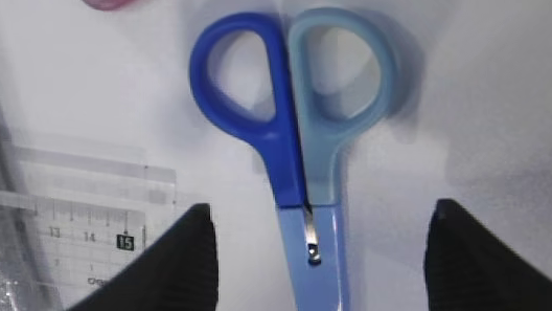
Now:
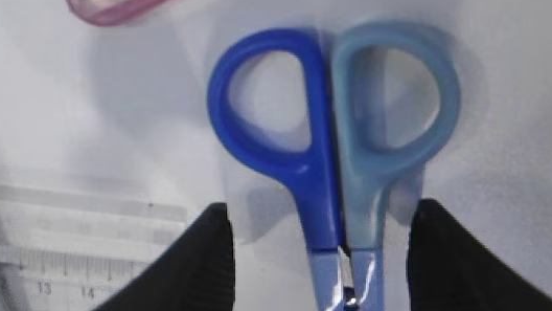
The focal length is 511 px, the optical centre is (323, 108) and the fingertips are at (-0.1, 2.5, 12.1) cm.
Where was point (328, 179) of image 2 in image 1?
[291, 144]
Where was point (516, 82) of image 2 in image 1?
[447, 58]
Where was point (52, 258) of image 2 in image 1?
[61, 206]
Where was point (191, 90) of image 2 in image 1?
[175, 66]
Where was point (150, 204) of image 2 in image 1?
[145, 166]
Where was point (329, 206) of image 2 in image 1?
[292, 167]
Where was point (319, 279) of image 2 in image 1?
[286, 233]
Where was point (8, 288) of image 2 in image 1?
[26, 232]
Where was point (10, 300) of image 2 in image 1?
[27, 242]
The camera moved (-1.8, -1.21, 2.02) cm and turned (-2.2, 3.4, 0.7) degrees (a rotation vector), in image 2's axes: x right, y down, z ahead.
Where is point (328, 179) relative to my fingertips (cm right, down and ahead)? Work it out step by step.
Match in image 1: (291, 144)
Lens distortion: small
Without the rotation = (291, 144) rotated by (2.2, -3.4, -0.7) degrees = (261, 125)
Disparity in x = 261 - 328 = -67 px
Pixels from centre = 261 - 323 = -62 px
Depth = (focal length × move right - pixels from centre × move ahead) / disparity = (511 × (-1.8) - (-62) × 2.02) / (-67) = (-919.8 - (-125.24)) / (-67) = -794.56 / (-67) = 11.9 cm
Right of the camera = (x - centre x) × depth / focal length = (328 - 323) × 11.9 / 511 = 0.1 cm
Down from the camera = (y - centre y) × depth / focal length = (179 - 108) × 11.9 / 511 = 1.7 cm
From the fingertips = (right, down, depth) - fingertips = (0.1, 1.7, 11.9) - (-0.1, 2.5, 12.1) = (0.2, -0.8, -0.2) cm
If I closed now, would that point be between the fingertips? yes
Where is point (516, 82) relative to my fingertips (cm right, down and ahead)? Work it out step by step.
Match in image 1: (447, 58)
Lens distortion: small
Without the rotation = (447, 58) rotated by (2.2, -3.4, -0.7) degrees = (415, 38)
Disparity in x = 415 - 516 = -101 px
Pixels from centre = 415 - 323 = 92 px
Depth = (focal length × move right - pixels from centre × move ahead) / disparity = (511 × (-1.8) - 92 × 2.02) / (-101) = (-919.8 - 185.84) / (-101) = -1105.64 / (-101) = 10.9 cm
Right of the camera = (x - centre x) × depth / focal length = (516 - 323) × 10.9 / 511 = 4.1 cm
Down from the camera = (y - centre y) × depth / focal length = (82 - 108) × 10.9 / 511 = -0.6 cm
From the fingertips = (right, down, depth) - fingertips = (4.1, -0.6, 10.9) - (-0.1, 2.5, 12.1) = (4.2, -3.1, -1.2) cm
If I closed now, would that point be between the fingertips? no
